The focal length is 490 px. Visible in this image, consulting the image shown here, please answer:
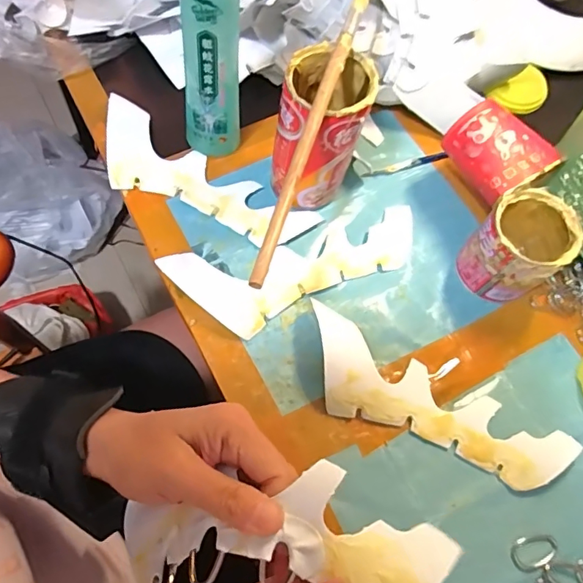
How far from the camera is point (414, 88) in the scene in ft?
1.512

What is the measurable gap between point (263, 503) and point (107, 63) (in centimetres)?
45.8

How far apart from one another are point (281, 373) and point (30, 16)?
0.412 metres

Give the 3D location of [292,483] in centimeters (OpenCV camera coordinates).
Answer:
(0.0, 9.6, 23.8)

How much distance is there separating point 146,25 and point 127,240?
0.830 meters

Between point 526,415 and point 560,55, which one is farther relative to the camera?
point 560,55

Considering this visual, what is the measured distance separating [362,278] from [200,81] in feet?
0.681

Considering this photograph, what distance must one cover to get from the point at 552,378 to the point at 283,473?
27.6 centimetres

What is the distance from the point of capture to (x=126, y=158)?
0.439 metres

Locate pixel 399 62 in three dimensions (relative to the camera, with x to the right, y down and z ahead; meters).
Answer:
(0.093, -0.199, 0.449)

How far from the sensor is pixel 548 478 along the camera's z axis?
37.1 centimetres

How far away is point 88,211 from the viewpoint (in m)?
1.173

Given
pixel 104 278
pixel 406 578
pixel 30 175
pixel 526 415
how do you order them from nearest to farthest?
pixel 406 578 < pixel 526 415 < pixel 30 175 < pixel 104 278

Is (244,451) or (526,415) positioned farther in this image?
(526,415)

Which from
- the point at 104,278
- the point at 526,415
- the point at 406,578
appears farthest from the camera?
the point at 104,278

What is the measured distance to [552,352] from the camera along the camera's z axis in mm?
424

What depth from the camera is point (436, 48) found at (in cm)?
44.5

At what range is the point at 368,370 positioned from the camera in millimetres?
379

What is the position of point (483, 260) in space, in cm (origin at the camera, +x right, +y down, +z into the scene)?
(14.9, -2.3, 39.8)

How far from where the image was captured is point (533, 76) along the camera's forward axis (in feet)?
1.689

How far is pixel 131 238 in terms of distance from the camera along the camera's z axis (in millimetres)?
1268

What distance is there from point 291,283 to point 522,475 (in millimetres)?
228

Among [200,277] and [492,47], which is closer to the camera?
[200,277]
